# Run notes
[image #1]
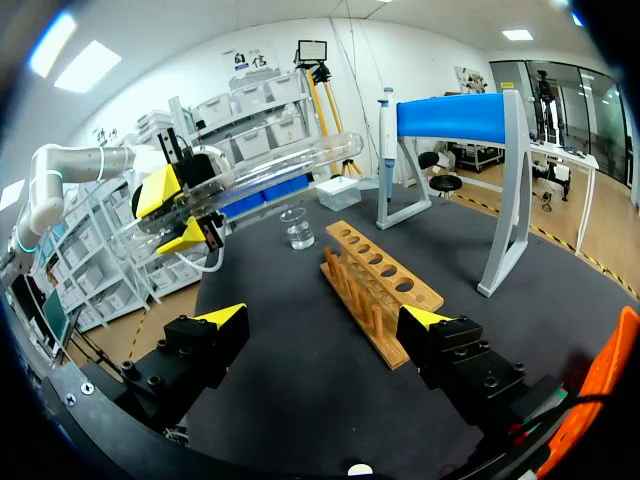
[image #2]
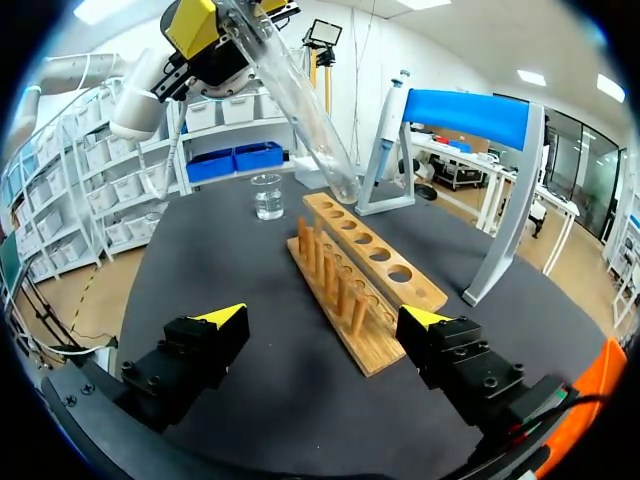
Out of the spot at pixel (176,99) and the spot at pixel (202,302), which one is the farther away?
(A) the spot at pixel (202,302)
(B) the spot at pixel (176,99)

(A)

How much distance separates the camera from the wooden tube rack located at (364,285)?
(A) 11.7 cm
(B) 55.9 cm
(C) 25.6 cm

(C)

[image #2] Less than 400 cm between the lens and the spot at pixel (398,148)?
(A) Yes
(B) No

(A)

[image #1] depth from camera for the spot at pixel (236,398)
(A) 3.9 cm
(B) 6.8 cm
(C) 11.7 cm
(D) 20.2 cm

(D)

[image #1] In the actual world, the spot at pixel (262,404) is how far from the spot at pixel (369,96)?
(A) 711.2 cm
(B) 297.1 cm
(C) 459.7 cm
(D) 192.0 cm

(B)

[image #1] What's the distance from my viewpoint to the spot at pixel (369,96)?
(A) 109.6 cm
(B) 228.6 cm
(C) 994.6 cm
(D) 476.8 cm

(B)

